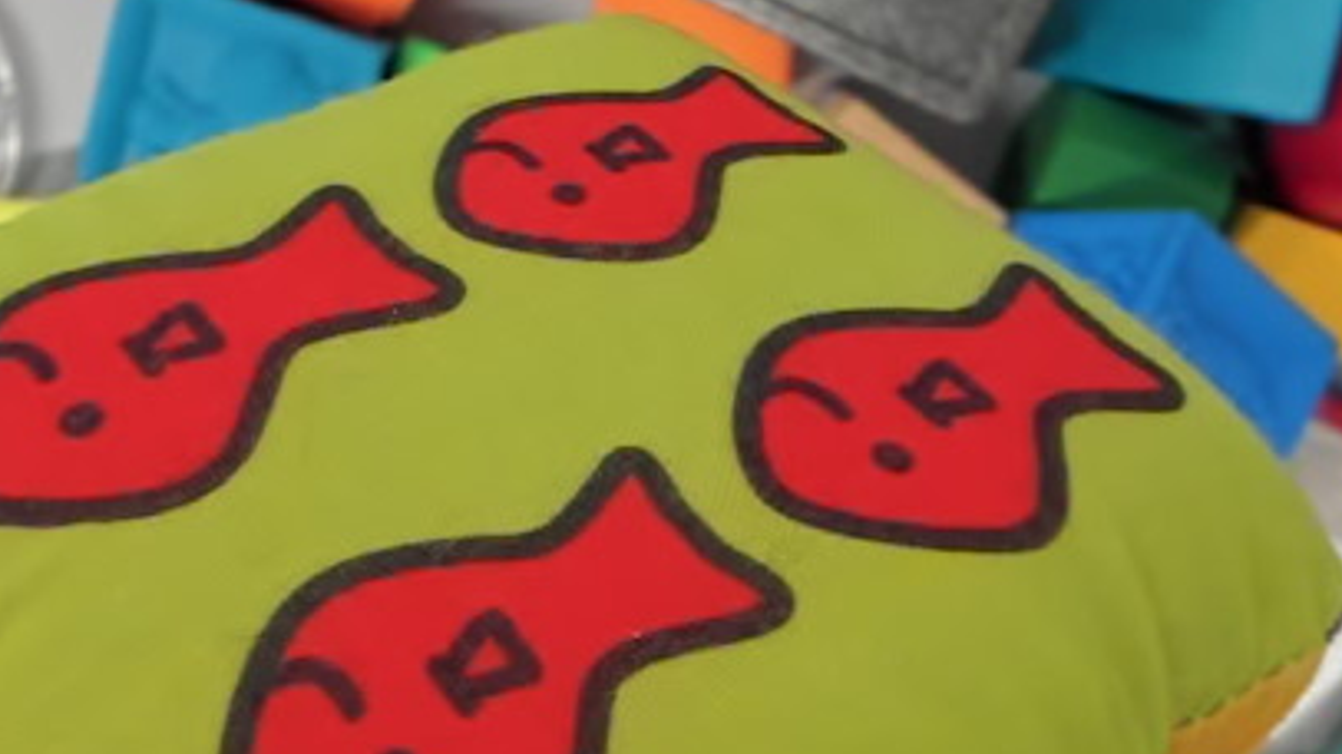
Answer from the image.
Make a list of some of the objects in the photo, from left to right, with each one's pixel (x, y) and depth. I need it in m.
green toy block: [1082, 147]; 0.369 m
blue toy block: [1270, 358]; 0.347 m

